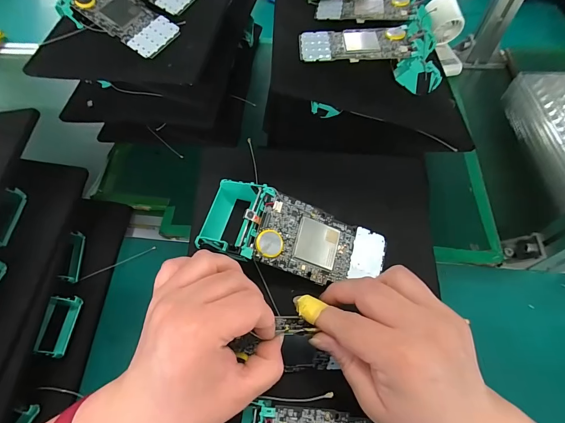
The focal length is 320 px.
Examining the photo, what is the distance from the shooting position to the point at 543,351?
1.331 feet

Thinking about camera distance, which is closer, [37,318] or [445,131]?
[37,318]

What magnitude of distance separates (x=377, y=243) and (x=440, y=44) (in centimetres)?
50.8

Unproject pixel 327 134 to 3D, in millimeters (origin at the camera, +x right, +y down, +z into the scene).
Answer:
(62, -107, 448)

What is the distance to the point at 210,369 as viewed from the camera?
0.180m

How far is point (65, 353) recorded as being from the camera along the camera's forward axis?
1.196 feet

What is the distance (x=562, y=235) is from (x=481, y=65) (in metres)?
0.440

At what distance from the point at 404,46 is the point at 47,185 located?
46.5cm

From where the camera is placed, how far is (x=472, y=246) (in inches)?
17.47

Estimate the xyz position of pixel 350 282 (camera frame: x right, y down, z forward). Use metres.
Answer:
(0.047, 0.050, 0.221)

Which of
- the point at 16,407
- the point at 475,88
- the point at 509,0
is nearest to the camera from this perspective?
the point at 16,407

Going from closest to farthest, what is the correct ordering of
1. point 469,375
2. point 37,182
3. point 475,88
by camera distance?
point 469,375, point 37,182, point 475,88

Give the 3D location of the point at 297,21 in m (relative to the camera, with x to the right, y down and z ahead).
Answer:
(0.019, -0.261, 0.443)

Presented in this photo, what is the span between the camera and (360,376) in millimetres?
204

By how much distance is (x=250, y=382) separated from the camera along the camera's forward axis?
0.198 metres

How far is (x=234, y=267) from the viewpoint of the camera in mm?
226

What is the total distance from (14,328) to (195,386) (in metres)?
0.273

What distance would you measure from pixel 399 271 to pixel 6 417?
0.390 meters

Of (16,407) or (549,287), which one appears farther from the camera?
(549,287)

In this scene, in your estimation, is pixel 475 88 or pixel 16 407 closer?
pixel 16 407

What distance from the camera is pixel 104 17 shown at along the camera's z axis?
40.3 centimetres

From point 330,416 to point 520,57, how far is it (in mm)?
885

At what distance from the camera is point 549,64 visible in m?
0.720
